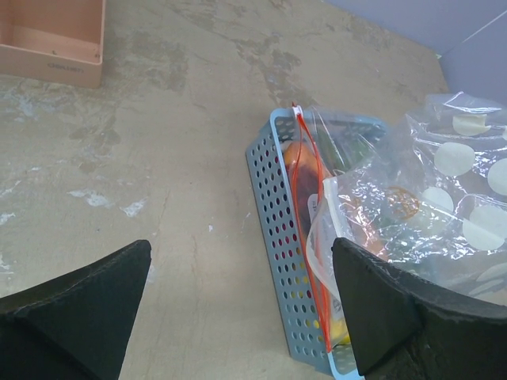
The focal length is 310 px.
[INFO] L/R offset from the fingertips to the basket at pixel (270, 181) (cm): 2.5 to the right
[INFO] fingertips to the basket along approach axis (cm): 17.1
